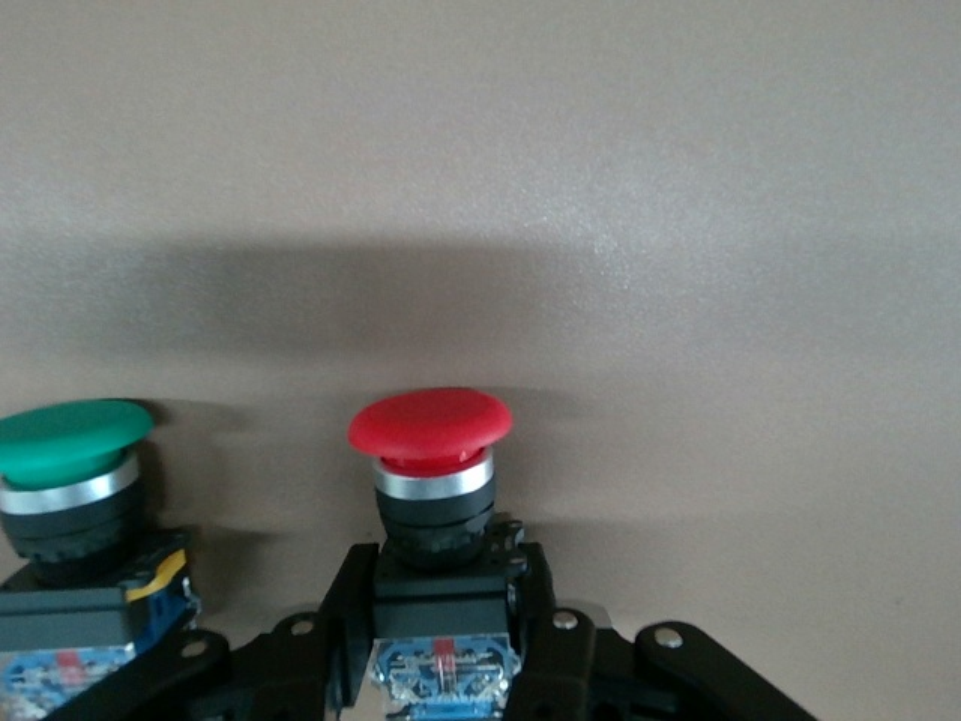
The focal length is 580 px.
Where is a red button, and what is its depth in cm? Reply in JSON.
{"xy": [431, 431], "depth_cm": 13.6}
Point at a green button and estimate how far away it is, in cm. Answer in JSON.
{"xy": [62, 443], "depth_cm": 13.3}
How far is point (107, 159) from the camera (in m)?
0.15
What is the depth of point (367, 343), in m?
0.16
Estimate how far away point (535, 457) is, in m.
0.16
